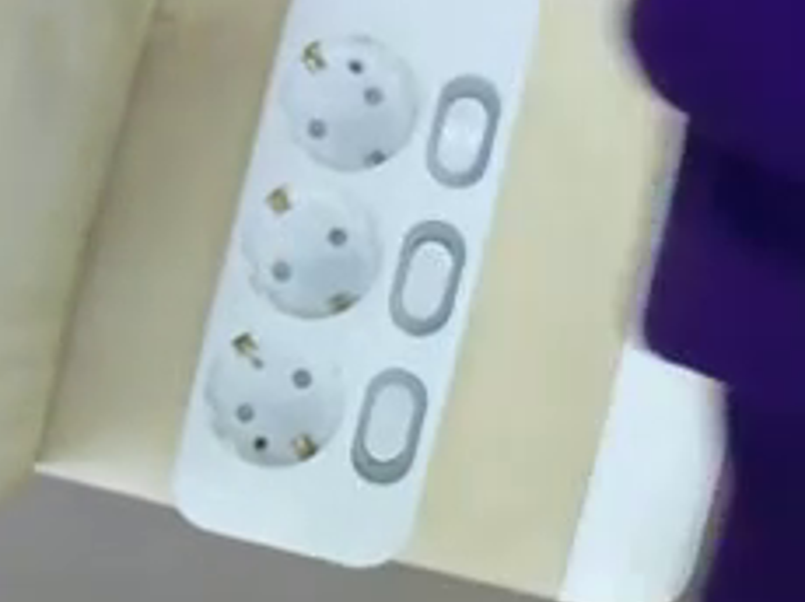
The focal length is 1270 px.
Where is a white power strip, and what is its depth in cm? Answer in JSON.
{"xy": [386, 127], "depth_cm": 34.0}
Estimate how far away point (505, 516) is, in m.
0.388
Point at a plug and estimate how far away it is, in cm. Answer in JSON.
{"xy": [278, 397], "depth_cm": 34.6}
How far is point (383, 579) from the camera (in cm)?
43.9
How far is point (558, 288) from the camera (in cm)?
38.3
